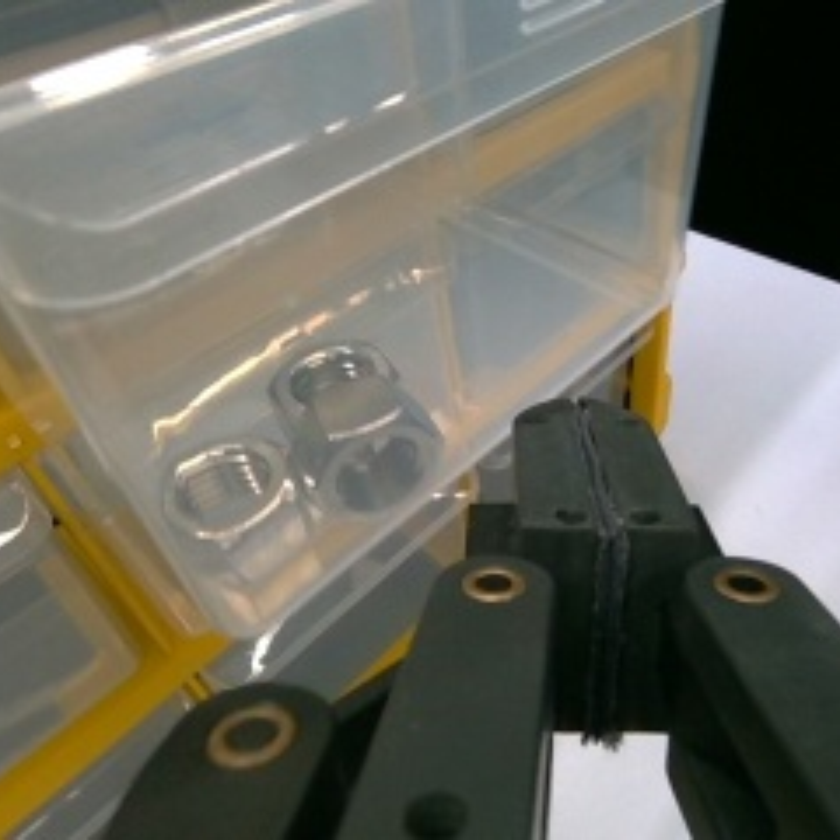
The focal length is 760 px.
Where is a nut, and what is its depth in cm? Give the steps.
Location: (365, 439)
Edges: (296, 463), (401, 393)
Apparent size = √((401 - 296)² + (463 - 393)²) = 126 px
True size ≈ 4.0 cm
Depth = focal length · true size / apparent size = 760 · 4.0 / 126 = 24.1 cm
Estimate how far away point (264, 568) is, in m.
0.229
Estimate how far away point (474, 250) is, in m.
0.243
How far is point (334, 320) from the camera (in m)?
0.205
